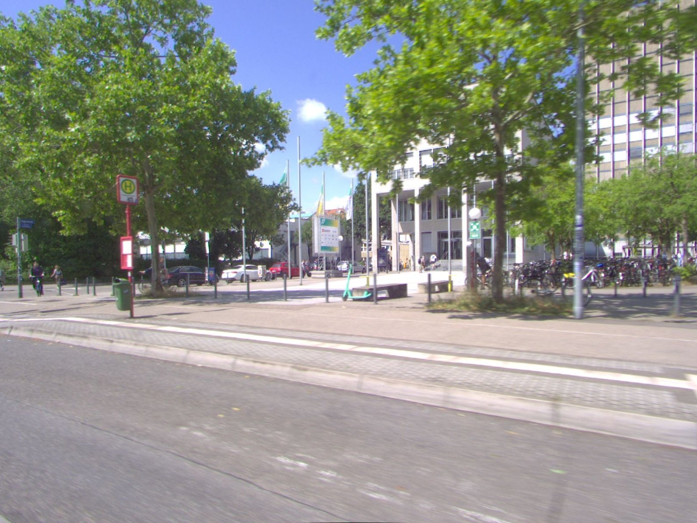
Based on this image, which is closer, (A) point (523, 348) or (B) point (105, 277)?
(A) point (523, 348)

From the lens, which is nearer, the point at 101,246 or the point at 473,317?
the point at 473,317

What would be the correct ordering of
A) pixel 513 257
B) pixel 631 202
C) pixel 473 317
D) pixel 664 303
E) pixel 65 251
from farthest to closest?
pixel 513 257
pixel 65 251
pixel 631 202
pixel 664 303
pixel 473 317

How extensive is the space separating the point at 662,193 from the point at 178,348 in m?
20.4

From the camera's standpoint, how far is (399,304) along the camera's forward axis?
1198 cm

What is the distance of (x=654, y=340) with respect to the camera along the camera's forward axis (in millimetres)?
6343

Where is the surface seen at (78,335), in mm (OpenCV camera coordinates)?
(-5092, 1343, 8072)

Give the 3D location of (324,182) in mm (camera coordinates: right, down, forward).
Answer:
(-2345, -7408, 42116)

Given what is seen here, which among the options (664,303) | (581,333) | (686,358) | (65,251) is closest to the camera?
(686,358)

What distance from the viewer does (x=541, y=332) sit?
23.3 feet

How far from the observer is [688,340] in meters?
6.33

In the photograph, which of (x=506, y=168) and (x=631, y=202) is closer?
(x=506, y=168)

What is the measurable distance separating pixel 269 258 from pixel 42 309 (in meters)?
43.7

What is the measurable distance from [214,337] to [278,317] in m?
2.40

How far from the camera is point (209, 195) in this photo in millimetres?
15457

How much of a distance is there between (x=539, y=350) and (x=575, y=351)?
446 mm

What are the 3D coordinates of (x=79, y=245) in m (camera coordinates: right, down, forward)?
(-23.26, -1.31, 37.20)

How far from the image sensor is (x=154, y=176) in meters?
17.3

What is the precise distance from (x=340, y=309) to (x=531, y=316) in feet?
14.4

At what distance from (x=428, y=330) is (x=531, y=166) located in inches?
190

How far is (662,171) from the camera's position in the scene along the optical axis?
18.8 metres

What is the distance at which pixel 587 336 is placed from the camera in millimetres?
6696

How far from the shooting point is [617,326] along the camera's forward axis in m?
7.56
